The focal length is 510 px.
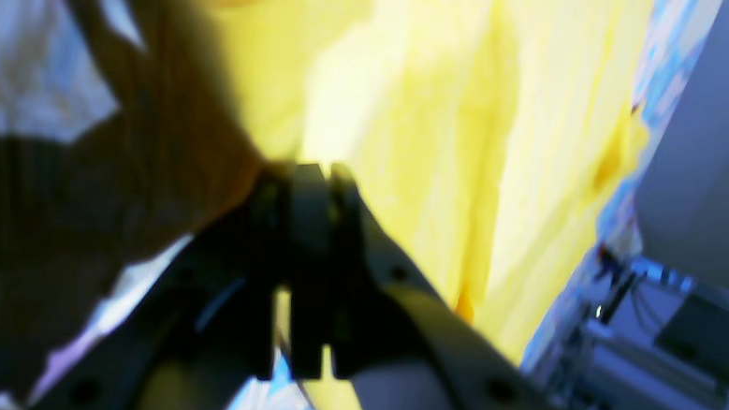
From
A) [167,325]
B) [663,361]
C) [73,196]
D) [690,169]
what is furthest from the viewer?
[663,361]

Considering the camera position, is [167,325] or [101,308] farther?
[101,308]

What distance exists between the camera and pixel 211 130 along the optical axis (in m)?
0.11

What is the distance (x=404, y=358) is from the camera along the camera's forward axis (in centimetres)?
7.8

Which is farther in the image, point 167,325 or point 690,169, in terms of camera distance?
point 690,169

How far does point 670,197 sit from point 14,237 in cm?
109.1

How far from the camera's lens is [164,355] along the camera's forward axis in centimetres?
6.8

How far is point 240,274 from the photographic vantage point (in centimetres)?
8.8

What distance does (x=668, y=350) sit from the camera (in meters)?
1.77

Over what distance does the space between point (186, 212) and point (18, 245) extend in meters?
0.04

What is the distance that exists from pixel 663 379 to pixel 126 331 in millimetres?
2063

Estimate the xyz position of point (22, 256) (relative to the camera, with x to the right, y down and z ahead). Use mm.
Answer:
(-66, 10, 90)

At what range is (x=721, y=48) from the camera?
75.8 centimetres

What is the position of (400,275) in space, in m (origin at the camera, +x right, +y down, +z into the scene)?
(0.006, 0.012, 0.090)

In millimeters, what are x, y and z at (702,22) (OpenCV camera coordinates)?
(421, -228, 703)

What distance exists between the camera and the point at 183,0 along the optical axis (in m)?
0.10

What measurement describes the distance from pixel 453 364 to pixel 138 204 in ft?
0.25

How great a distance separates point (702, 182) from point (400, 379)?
3.333ft

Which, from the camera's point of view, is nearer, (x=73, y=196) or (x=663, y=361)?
(x=73, y=196)

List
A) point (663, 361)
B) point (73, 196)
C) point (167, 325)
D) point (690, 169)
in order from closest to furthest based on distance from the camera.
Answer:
point (167, 325)
point (73, 196)
point (690, 169)
point (663, 361)

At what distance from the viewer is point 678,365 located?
1.78 metres

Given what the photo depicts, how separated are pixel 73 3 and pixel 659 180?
105.9cm

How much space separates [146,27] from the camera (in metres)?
0.10
